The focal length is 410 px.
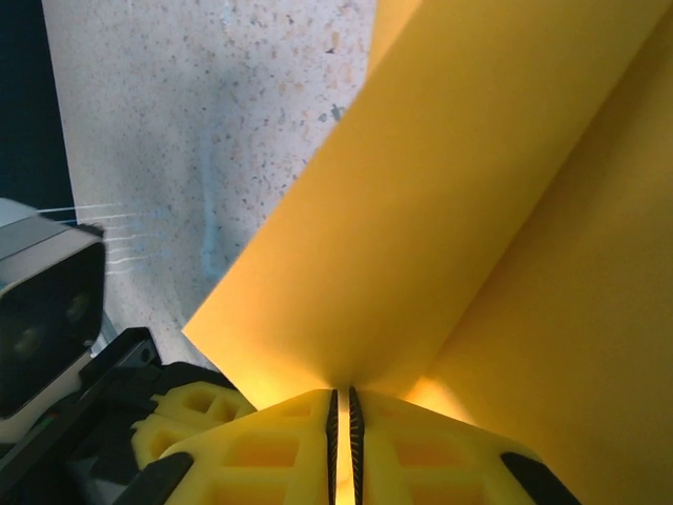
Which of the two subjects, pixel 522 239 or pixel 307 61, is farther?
pixel 307 61

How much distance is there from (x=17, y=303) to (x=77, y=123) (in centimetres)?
40.3

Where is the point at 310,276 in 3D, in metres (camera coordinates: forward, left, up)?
(0.089, 0.006, -0.004)

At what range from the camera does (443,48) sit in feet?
0.222

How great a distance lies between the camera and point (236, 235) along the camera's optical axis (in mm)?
173

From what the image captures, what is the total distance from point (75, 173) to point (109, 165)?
19.7cm

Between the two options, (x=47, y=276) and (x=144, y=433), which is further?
(x=144, y=433)

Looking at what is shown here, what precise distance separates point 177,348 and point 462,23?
26.4cm

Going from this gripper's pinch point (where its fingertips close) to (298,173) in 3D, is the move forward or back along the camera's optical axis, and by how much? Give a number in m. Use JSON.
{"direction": "forward", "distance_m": 0.037}

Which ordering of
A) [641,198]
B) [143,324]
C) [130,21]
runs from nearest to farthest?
[641,198] < [130,21] < [143,324]

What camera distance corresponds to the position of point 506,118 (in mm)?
69

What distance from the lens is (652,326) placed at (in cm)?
6.4

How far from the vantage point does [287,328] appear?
96 mm

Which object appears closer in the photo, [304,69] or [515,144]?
[515,144]

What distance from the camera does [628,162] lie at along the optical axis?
2.51 inches

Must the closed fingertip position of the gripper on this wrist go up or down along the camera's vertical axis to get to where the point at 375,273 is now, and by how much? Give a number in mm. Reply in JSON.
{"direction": "up", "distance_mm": 31}

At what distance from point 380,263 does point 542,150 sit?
1.40 inches

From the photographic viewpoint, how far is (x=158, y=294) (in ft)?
0.946

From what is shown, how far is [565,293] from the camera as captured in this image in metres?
0.075

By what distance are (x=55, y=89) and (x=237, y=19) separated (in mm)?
496

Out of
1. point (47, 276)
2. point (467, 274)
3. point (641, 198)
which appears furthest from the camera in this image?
point (47, 276)

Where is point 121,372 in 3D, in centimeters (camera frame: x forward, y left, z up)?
(15.2, 8.1, -4.3)

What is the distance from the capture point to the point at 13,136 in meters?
0.507

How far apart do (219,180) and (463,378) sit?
0.422 feet

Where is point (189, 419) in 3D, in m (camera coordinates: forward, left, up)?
(0.139, 0.050, -0.055)

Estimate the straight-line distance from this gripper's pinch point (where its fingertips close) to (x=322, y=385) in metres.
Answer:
0.009

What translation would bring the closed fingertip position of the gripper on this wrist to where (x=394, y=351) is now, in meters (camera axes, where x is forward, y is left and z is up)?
(0.002, -0.012, 0.013)
